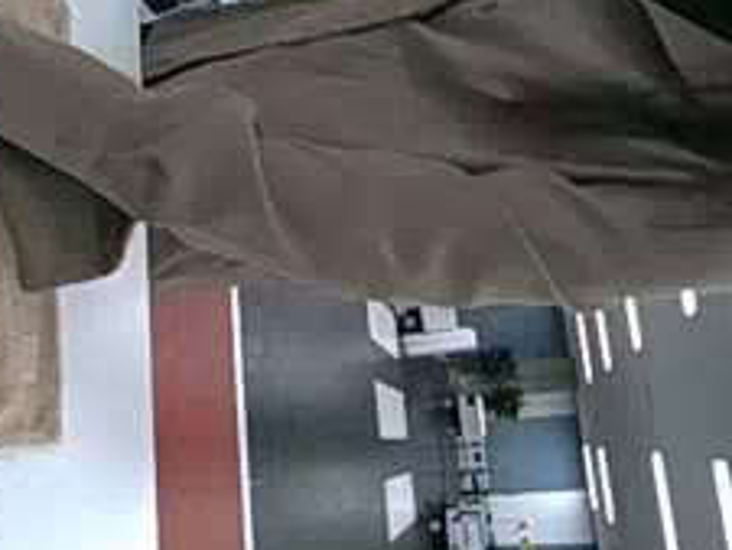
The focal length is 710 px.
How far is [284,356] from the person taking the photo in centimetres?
401.5

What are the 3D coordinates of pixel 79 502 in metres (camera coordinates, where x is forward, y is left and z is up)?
(0.450, 0.194, -0.155)

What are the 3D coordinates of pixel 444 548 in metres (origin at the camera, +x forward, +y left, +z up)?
(9.239, -0.973, -3.544)

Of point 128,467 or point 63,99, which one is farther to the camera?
point 128,467

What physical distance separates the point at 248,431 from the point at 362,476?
101.14 inches

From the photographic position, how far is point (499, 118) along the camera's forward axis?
553 millimetres

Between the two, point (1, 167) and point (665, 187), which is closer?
point (1, 167)

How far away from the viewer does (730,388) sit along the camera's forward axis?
5.569m

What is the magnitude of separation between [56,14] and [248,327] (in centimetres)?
304.2

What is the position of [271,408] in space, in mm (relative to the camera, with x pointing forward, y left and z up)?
(3677, 508, -705)

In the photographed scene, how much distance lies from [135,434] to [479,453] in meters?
13.810

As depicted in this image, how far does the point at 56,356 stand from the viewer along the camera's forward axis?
1.439 ft

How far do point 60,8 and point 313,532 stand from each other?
13.187ft

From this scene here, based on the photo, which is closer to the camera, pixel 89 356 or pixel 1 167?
pixel 1 167

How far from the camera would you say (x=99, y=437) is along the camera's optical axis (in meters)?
0.485

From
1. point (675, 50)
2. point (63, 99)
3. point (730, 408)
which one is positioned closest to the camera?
point (63, 99)

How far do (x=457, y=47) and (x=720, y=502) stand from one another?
6451 mm

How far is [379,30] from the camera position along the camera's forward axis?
24.30 inches

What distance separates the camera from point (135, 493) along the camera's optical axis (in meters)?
0.523

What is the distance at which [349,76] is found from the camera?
1.997 feet

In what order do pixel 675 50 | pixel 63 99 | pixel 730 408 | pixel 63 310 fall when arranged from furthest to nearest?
pixel 730 408 → pixel 675 50 → pixel 63 310 → pixel 63 99

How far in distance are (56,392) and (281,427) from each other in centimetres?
346.2

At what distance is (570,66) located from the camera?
542 mm
